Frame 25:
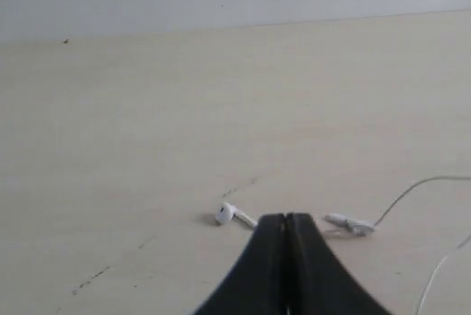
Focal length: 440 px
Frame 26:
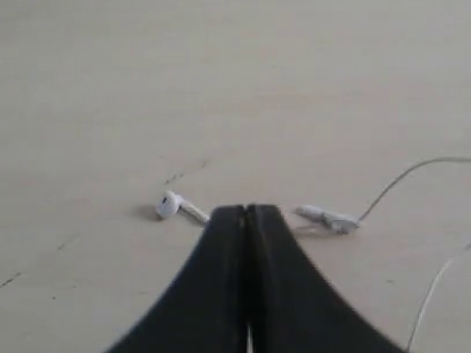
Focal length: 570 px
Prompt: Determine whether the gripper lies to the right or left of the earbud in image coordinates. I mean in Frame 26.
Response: left

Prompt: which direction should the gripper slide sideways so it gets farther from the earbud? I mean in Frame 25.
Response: left

